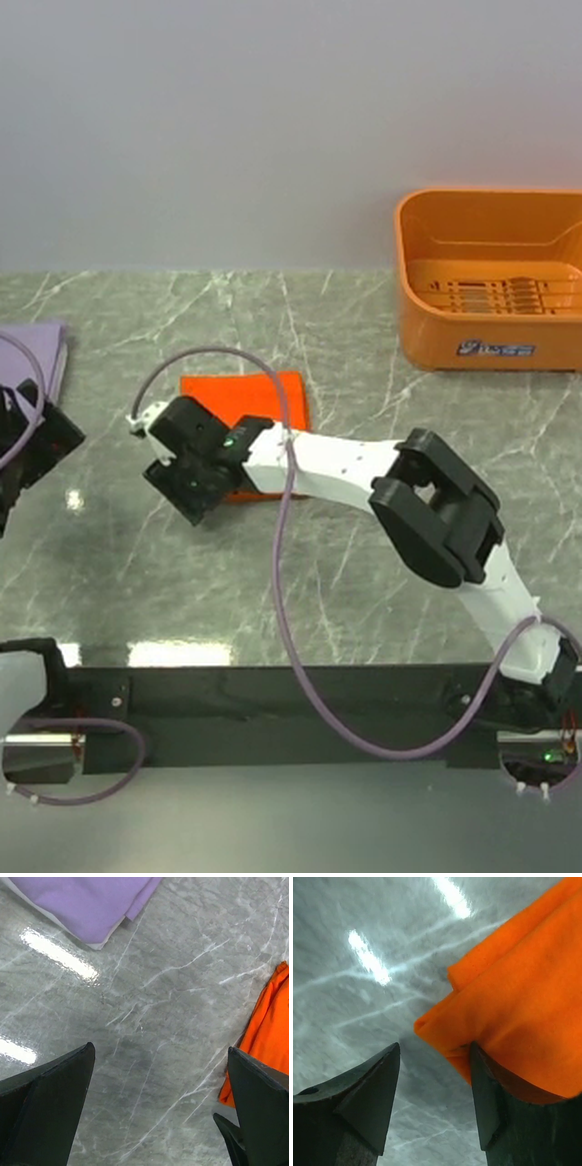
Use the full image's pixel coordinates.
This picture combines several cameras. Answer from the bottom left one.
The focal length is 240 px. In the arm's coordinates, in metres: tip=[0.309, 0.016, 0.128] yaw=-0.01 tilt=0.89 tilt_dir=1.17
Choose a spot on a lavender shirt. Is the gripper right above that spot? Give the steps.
Lavender shirt: pixel (92, 900)
Spot straight below the gripper: (118, 1031)
Gap right in the image ≈ -0.030 m
Gap up in the image ≈ 0.116 m
Image right, in the arm's axes = (cos(yaw), sin(yaw)) = (cos(-0.01), sin(-0.01)) = (1.000, -0.010)
Image up, in the arm's axes = (-sin(yaw), cos(yaw)) = (0.010, 1.000)
Move = gap right * image right + gap up * image up = -0.030 * (1.000, -0.010) + 0.116 * (0.010, 1.000) = (-0.029, 0.116) m
Goal = tip + move = (0.309, 0.016) + (-0.029, 0.116) = (0.280, 0.132) m
Distance to move = sqrt((-0.029)^2 + 0.116^2) = 0.120 m
Lined up (within 0.02 m)? 0.120 >= 0.02, so no
